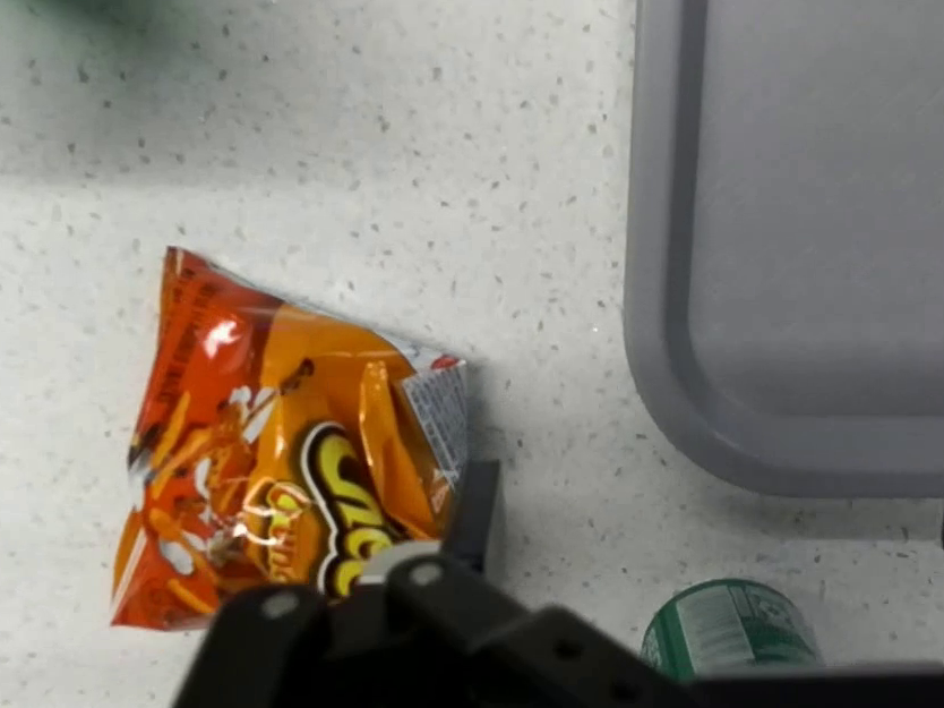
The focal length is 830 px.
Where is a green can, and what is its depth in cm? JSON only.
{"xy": [730, 627], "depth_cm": 24.5}
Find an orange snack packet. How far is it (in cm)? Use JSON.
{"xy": [298, 445], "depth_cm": 20.1}
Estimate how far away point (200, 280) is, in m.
0.225
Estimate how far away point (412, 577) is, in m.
0.112
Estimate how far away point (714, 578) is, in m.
0.277
